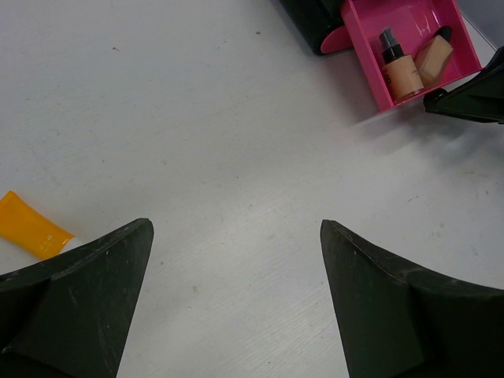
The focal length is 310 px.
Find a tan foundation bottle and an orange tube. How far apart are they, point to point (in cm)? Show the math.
Tan foundation bottle: pixel (402, 75), depth: about 38.6 cm
Orange tube: pixel (24, 226), depth: about 30.9 cm
Difference in the image plane: about 45.8 cm
Depth difference = 38.6 - 30.9 = 7.7 cm
Straight-line distance = sqrt(difference in the image plane^2 + depth difference^2) = sqrt(45.8^2 + 7.7^2) = 46.4 cm
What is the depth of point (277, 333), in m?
0.329
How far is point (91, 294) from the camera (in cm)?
9.5
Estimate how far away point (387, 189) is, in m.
0.411
